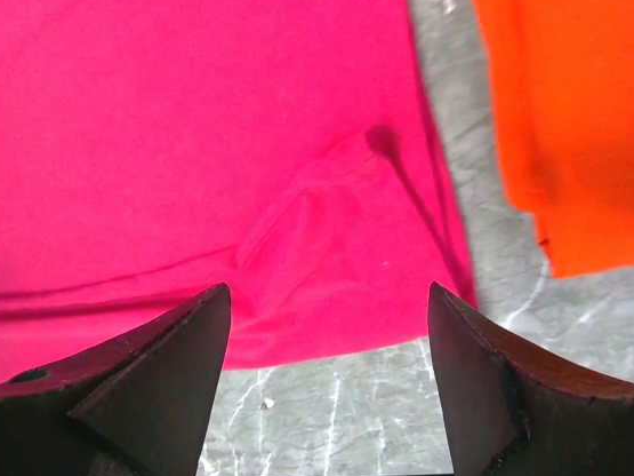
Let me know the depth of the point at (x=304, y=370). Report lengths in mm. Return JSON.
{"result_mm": 294}

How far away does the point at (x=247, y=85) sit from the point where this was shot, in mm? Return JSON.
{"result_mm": 231}

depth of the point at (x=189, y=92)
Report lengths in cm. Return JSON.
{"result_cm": 24}

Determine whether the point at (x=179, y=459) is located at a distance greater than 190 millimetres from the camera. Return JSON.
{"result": false}

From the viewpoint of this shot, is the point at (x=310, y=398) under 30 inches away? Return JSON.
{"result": true}

